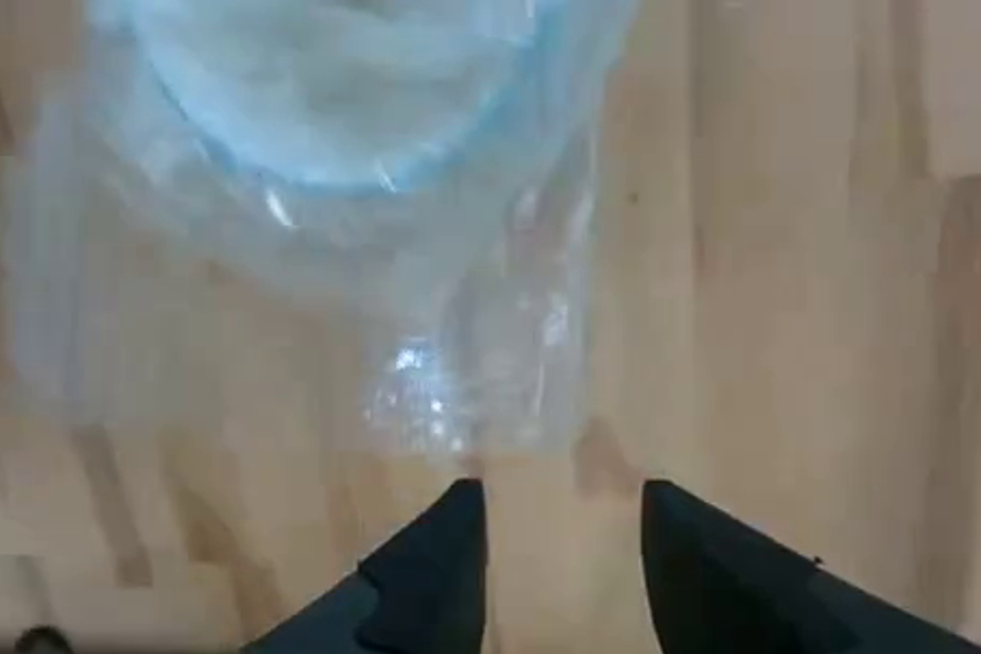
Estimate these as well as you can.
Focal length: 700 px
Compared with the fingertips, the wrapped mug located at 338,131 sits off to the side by 7 cm left.
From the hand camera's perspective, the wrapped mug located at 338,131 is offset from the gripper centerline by 6 cm up.
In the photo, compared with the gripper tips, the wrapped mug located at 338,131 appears higher.
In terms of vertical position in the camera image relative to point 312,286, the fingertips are further down.
